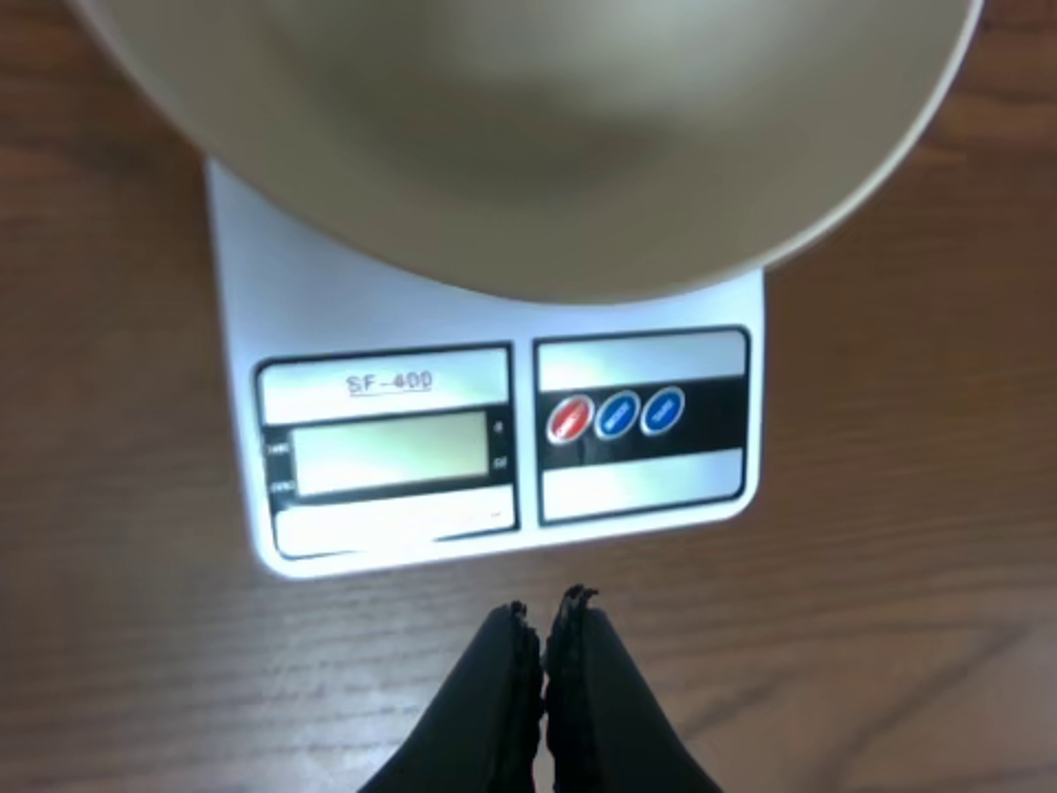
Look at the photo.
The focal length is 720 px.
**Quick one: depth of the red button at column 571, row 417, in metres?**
About 0.207m.

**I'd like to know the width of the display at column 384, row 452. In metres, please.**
roughly 0.018m

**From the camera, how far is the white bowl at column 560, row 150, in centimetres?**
I'd estimate 17.7cm.

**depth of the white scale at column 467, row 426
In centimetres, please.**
I'd estimate 19.9cm.

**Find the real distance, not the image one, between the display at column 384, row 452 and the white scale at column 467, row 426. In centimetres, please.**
Somewhere around 2.4cm.

